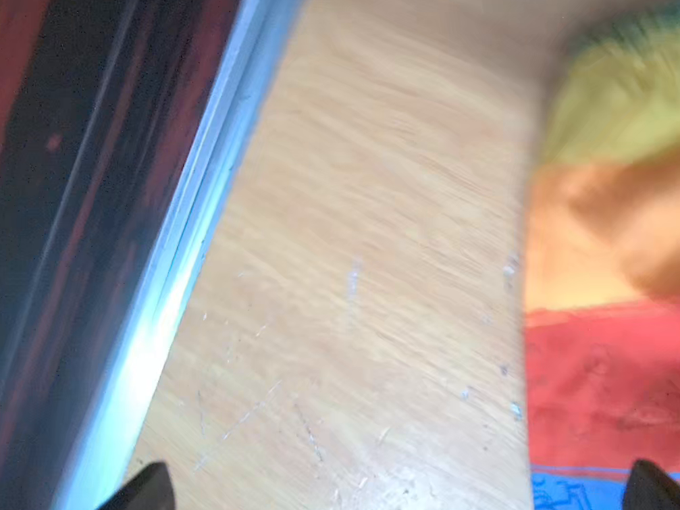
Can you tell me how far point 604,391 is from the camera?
188mm

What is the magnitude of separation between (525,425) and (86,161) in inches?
11.28

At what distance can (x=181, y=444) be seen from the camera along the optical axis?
0.966ft

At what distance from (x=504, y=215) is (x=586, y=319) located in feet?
0.18

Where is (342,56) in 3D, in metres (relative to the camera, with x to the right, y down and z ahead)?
(0.003, -0.103, 0.243)

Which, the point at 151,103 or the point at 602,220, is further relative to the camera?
the point at 151,103

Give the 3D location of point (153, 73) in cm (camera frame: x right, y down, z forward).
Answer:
(-11.9, -11.1, 29.8)

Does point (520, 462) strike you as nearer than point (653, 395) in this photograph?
No

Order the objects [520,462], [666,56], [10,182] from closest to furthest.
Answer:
[666,56] < [520,462] < [10,182]

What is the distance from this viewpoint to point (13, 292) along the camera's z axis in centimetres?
29.9

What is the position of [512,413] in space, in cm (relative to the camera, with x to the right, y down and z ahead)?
(8.1, 6.8, 20.8)

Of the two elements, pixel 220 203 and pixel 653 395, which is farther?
pixel 220 203

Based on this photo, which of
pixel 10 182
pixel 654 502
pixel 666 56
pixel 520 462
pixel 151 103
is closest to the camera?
pixel 654 502

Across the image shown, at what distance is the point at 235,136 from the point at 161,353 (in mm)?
137

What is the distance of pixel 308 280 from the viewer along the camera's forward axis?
0.833ft

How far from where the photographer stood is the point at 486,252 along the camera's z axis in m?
0.21

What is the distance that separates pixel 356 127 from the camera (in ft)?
0.79

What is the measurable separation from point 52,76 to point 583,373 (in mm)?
301

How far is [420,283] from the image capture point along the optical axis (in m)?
0.23

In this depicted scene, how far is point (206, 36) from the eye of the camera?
1.023 ft

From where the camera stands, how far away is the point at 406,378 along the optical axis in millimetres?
230

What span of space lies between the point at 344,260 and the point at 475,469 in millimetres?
114

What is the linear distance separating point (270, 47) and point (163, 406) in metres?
0.22
